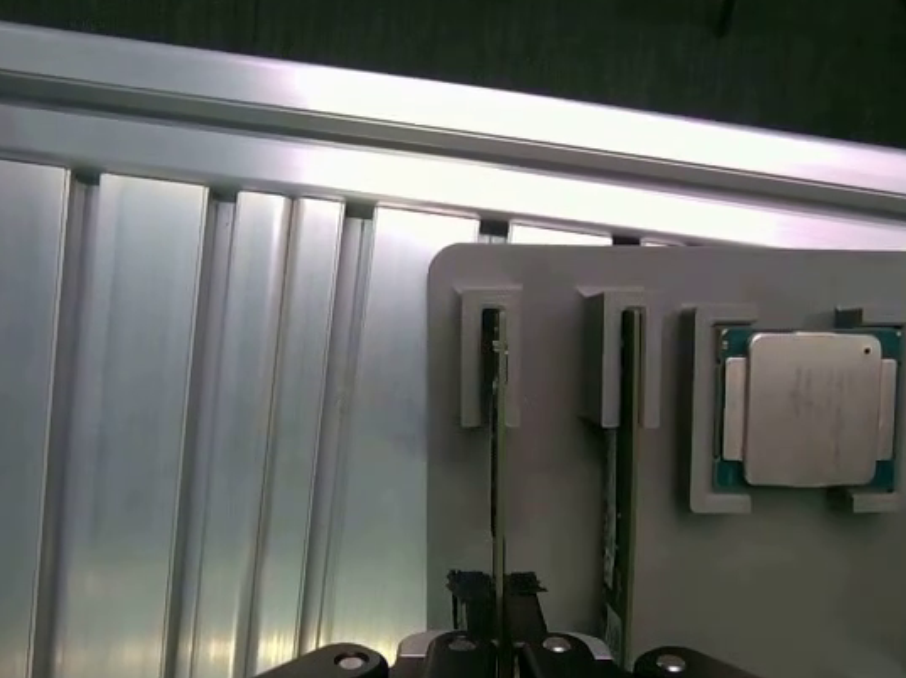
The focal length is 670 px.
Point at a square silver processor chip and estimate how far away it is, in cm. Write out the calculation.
Pixel: (812, 382)
Edges: (809, 485), (815, 332)
Size in pixels = √((815 − 809)² + (485 − 332)²) = 153 px
Physical size ≈ 4.2 cm
Distance from the camera = focal length × physical size / size in pixels = 670 × 4.2 / 153 = 18.4 cm
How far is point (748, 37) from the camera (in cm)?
102.8
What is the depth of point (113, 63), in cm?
18.7
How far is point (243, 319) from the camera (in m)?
0.20
